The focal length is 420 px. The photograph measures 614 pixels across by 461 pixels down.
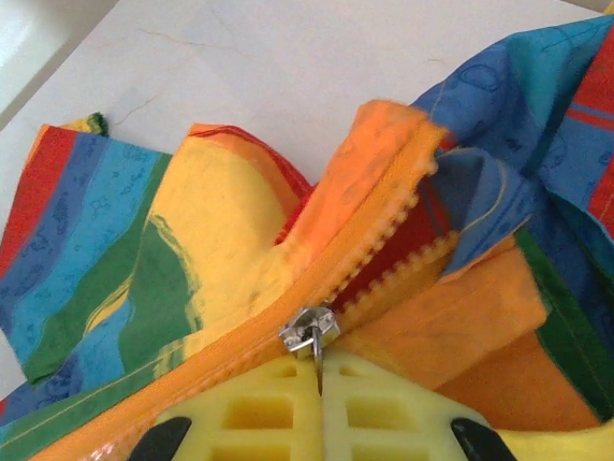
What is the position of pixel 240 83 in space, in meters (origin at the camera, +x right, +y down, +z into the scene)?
(-0.055, -0.122, 0.347)

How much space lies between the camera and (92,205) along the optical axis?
357mm

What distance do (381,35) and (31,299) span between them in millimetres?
332

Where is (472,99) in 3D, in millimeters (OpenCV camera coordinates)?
(66, -52, 164)

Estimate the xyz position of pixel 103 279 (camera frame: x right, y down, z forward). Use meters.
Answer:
(-0.152, 0.037, 0.318)

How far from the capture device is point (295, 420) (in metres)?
0.065

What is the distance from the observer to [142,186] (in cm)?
34.1

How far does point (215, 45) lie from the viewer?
38.4 centimetres

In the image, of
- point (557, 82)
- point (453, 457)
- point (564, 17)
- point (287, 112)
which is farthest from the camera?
point (287, 112)

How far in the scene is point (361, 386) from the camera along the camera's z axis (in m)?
0.074

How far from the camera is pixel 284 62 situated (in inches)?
13.03

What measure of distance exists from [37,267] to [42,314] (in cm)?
5.3

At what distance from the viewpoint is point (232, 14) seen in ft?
1.283

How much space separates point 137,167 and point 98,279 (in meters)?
0.097

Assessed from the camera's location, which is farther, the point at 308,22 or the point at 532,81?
the point at 308,22

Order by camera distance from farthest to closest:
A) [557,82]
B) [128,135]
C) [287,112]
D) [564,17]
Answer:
[128,135]
[287,112]
[564,17]
[557,82]

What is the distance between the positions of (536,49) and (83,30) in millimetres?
580

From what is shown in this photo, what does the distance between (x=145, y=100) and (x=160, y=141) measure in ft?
0.211

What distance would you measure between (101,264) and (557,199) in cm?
30.6

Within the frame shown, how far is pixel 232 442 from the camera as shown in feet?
0.196

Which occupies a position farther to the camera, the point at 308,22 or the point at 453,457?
the point at 308,22

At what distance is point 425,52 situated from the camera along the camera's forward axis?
0.272 metres
